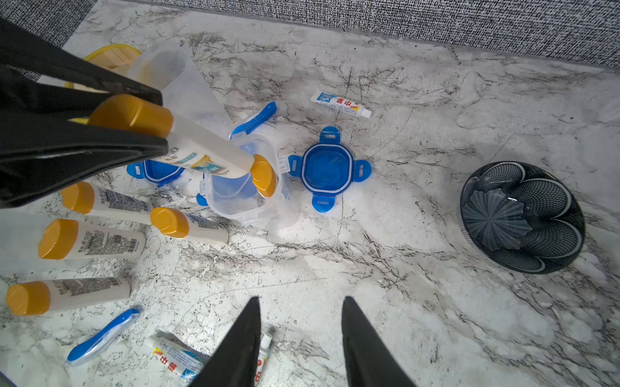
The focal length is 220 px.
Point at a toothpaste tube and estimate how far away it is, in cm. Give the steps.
Pixel: (341, 104)
Endpoints: (313, 94), (371, 114)
Apparent size = sqrt((371 - 313)^2 + (114 - 94)^2) = 61 px
Physical size ≈ 10.8 cm
Distance from the camera = focal length * physical size / apparent size = 220 * 10.8 / 61 = 39.0 cm
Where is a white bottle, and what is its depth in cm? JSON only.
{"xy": [207, 150], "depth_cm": 14.4}
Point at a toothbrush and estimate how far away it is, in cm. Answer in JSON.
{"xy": [259, 116], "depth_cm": 38.5}
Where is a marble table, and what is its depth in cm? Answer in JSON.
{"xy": [402, 268], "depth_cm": 29.3}
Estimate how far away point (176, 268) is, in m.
0.336
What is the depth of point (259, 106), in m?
0.410
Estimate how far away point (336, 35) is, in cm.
43.3
